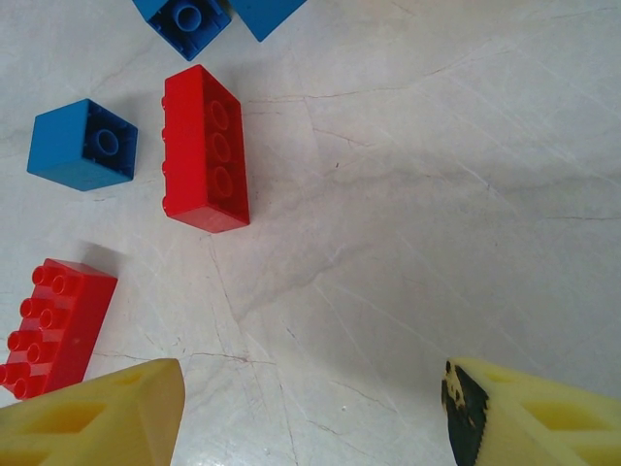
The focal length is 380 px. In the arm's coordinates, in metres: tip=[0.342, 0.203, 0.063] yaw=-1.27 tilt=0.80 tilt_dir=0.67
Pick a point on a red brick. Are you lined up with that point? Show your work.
Red brick: pixel (204, 150)
Where the gripper would land, going straight down: (361, 366)
Offset right in the image ~ -0.050 m
Offset up in the image ~ 0.081 m
Image right, in the arm's axes = (cos(yaw), sin(yaw)) = (cos(-1.27), sin(-1.27)) = (0.296, -0.955)
Image up, in the arm's axes = (-sin(yaw), cos(yaw)) = (0.955, 0.296)
Move = offset right * image right + offset up * image up = -0.050 * (0.296, -0.955) + 0.081 * (0.955, 0.296) = (0.063, 0.072) m
Goal = tip + move = (0.342, 0.203) + (0.063, 0.072) = (0.405, 0.275) m
Distance to move = sqrt(0.063**2 + 0.072**2) = 0.096 m
Lined up (within 0.02 m)? 0.096 >= 0.02, so no
